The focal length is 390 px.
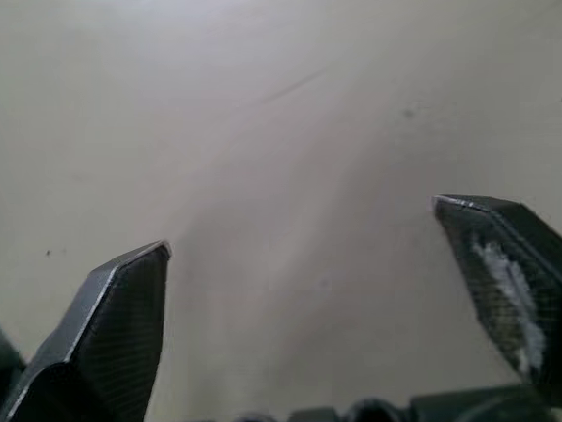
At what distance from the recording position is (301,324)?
0.103 m

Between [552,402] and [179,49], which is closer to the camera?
[552,402]

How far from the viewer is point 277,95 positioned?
0.467ft

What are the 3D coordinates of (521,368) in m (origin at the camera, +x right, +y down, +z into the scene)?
(0.043, 0.028, 0.070)

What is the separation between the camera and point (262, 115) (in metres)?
0.139

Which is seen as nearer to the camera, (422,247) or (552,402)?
(552,402)

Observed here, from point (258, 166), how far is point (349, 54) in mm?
57

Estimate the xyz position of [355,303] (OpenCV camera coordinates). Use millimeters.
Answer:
(20, 24, 103)

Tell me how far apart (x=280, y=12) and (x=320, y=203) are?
91mm

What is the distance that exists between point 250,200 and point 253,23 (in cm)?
8.2

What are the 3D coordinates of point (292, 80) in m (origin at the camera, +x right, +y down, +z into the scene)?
(0.004, -0.049, 0.144)

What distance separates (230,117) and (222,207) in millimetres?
37

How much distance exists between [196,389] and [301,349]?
0.029m

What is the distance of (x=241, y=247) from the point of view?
0.382 ft

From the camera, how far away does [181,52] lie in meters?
0.159

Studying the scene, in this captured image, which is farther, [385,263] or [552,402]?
[385,263]

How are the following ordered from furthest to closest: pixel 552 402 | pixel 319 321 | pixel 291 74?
pixel 291 74 → pixel 319 321 → pixel 552 402

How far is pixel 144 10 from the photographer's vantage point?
175 millimetres

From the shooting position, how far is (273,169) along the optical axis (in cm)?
12.8

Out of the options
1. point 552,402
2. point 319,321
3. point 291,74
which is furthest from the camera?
point 291,74

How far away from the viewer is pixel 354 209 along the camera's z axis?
11.7cm

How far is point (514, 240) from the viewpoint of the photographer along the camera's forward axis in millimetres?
70
